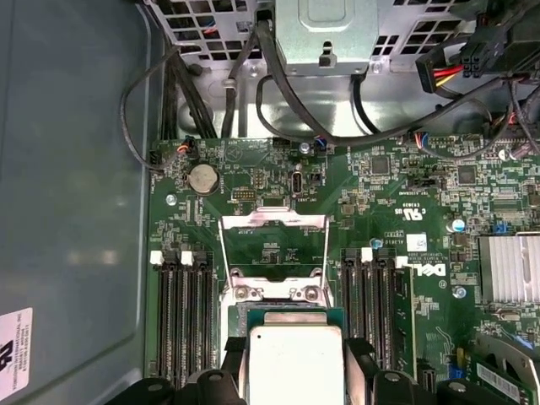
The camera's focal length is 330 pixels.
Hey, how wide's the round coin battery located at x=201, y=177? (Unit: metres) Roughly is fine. Around 0.02 m across.
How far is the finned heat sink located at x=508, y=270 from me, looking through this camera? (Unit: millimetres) I'd say 208 mm.
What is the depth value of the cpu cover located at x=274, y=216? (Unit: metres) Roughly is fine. That's 0.23 m.
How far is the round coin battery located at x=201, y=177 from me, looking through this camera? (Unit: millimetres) Roughly 232 mm.
